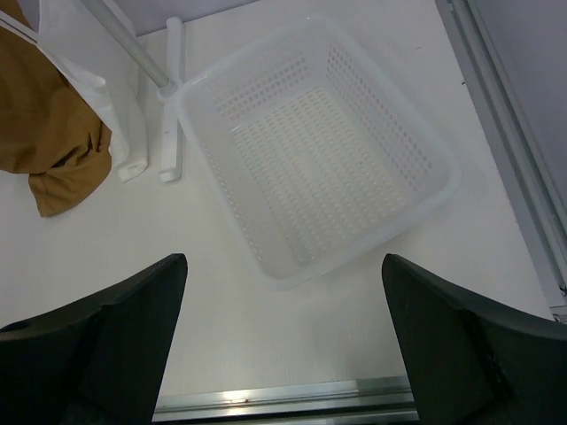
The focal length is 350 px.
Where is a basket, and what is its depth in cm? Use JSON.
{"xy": [323, 163], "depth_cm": 53.1}
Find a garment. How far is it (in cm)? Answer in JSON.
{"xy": [54, 139], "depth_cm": 63.6}
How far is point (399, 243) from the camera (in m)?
0.469
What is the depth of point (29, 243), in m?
0.609
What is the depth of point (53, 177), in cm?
63.3
